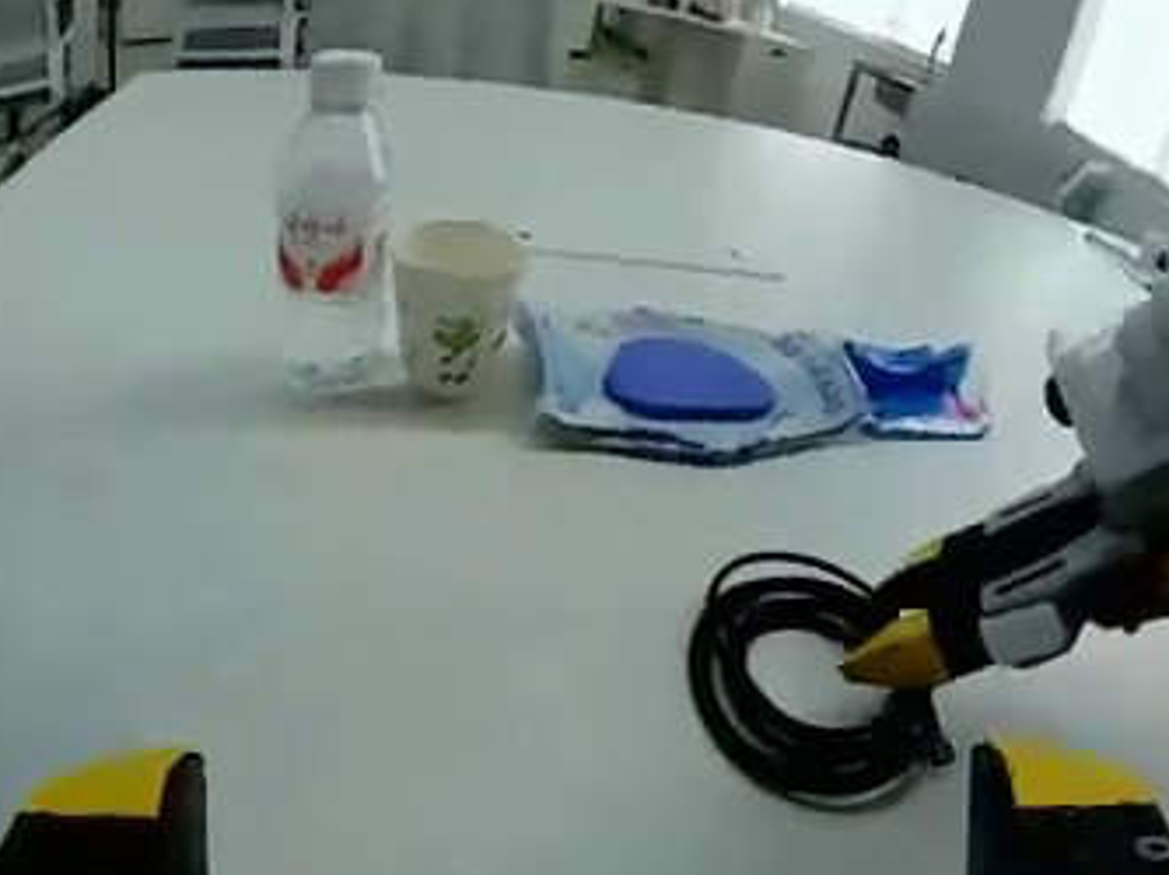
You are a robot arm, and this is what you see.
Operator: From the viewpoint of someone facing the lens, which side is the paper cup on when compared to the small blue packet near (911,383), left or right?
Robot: right
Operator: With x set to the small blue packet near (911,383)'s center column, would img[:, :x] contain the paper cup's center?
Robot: yes
